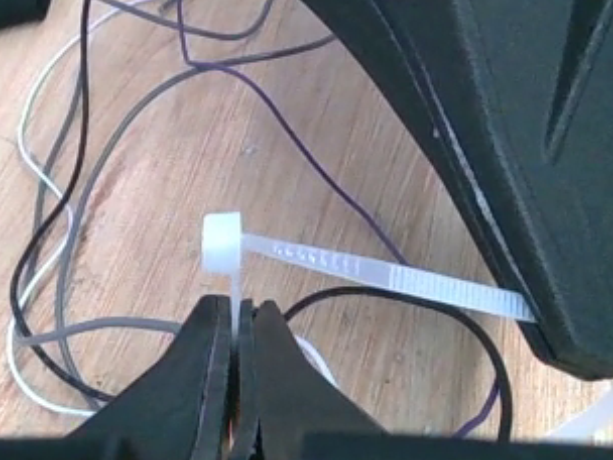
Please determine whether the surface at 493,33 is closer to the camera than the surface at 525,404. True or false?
True.
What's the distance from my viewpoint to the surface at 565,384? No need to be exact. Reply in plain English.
Maybe 22 centimetres.
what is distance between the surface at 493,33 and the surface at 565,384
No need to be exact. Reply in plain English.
The distance is about 12 centimetres.
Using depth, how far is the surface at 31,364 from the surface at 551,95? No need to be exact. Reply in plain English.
~21 centimetres
